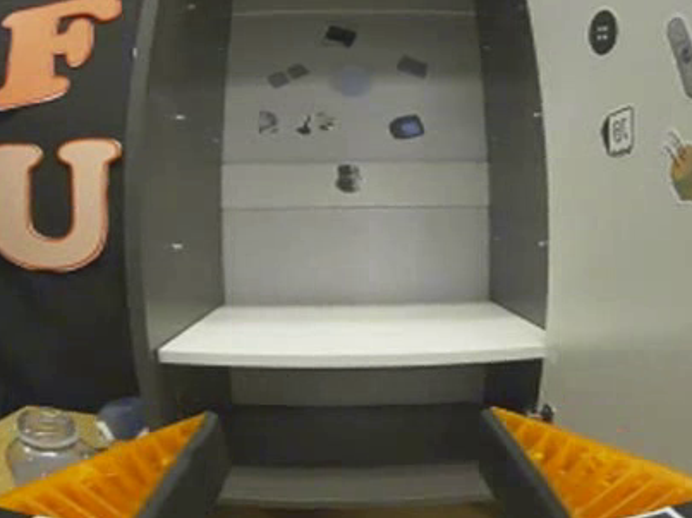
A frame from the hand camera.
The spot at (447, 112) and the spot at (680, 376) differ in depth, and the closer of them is the spot at (680, 376).
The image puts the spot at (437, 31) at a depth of 0.745 m.
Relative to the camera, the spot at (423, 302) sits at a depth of 0.765 m.
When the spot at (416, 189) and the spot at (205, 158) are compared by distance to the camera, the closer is the spot at (205, 158).
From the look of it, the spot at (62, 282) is 0.872 m from the camera.
